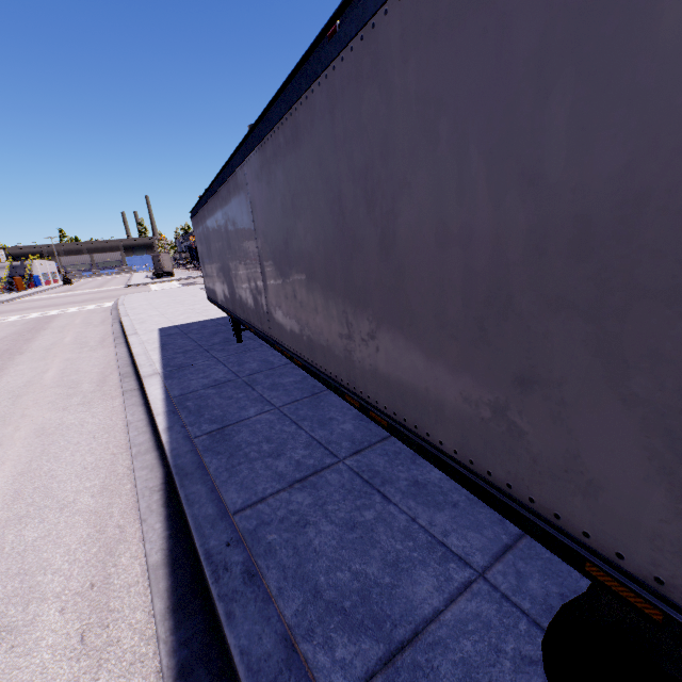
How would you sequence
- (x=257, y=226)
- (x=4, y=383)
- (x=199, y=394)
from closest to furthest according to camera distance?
(x=257, y=226)
(x=199, y=394)
(x=4, y=383)

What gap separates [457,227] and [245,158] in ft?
12.4

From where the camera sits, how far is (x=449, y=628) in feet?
6.89

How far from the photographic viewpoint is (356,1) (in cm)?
202

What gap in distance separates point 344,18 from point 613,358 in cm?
249

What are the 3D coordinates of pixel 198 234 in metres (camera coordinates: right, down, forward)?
(-4.28, -3.19, 10.25)

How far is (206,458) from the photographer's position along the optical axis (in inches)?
162

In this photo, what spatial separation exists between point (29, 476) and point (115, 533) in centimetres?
221

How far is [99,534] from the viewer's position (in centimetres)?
347

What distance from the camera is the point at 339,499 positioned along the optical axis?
3.25 meters

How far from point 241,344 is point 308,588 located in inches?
286

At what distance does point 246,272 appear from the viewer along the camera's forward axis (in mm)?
5812

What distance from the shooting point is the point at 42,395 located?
7570 mm

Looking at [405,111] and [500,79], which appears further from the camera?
[405,111]

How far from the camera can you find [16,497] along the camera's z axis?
13.8ft

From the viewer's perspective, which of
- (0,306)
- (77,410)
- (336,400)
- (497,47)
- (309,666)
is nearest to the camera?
(497,47)

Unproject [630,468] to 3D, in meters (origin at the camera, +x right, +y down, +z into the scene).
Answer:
(1.04, 0.46, 1.23)

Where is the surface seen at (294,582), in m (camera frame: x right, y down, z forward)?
(-0.34, 1.76, 2.49)

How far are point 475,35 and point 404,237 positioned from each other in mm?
916

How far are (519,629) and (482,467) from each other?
1099mm

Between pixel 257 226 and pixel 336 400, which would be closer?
pixel 257 226

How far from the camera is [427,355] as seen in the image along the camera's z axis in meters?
2.08

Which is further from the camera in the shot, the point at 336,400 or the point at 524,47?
the point at 336,400
